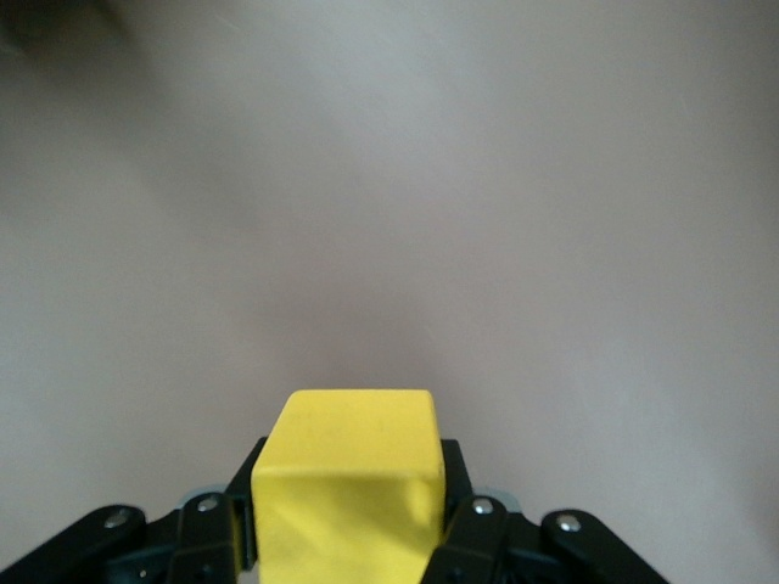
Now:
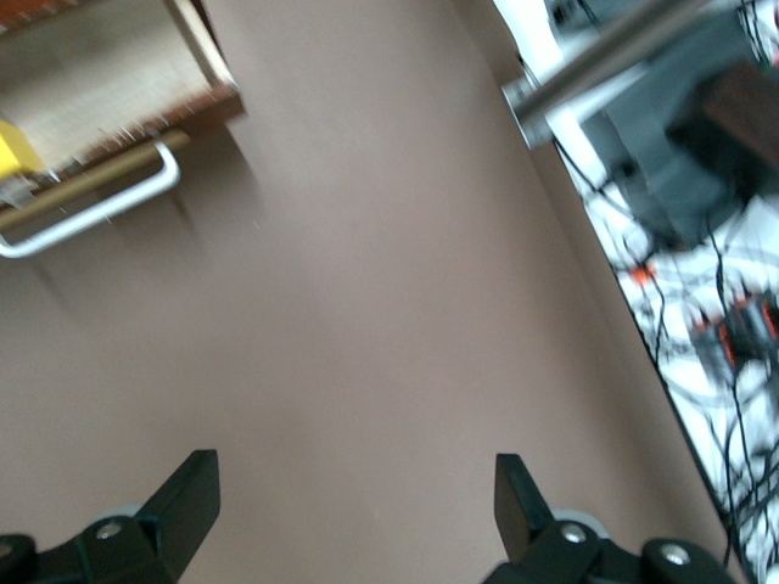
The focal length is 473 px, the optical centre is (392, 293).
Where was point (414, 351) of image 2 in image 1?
[514, 214]
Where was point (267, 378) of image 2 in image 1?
[280, 280]
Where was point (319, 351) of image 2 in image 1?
[355, 228]
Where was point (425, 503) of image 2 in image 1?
[549, 457]
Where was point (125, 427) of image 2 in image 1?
[97, 363]
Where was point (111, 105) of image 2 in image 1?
out of view
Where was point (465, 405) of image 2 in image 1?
[610, 301]
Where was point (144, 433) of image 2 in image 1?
[123, 371]
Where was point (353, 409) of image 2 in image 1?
[420, 318]
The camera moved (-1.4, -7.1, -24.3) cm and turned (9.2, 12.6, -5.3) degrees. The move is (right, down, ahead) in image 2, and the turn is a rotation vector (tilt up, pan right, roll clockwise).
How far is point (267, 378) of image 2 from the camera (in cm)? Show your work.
In image 1: (280, 280)
Lens distortion: small
With the camera's turn undone = (280, 280) rotated by (-9.2, -12.6, 5.3) degrees = (159, 342)
Disparity in x = 159 - 267 = -108 px
Pixels from centre = 159 - 392 = -233 px
Depth = (focal length * move right - pixels from centre * move ahead) / disparity = (473 * (-1.4) - (-233) * (-24.3)) / (-108) = (-662.2 - 5661.9) / (-108) = -6324.1 / (-108) = 58.6 cm
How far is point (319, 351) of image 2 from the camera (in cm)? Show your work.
In image 1: (355, 228)
Lens distortion: small
With the camera's turn undone = (355, 228) rotated by (-9.2, -12.6, 5.3) degrees = (251, 295)
Disparity in x = 251 - 319 = -68 px
Pixels from centre = 251 - 392 = -141 px
Depth = (focal length * move right - pixels from centre * move ahead) / disparity = (473 * (-1.4) - (-141) * (-24.3)) / (-68) = (-662.2 - 3426.3) / (-68) = -4088.5 / (-68) = 60.1 cm
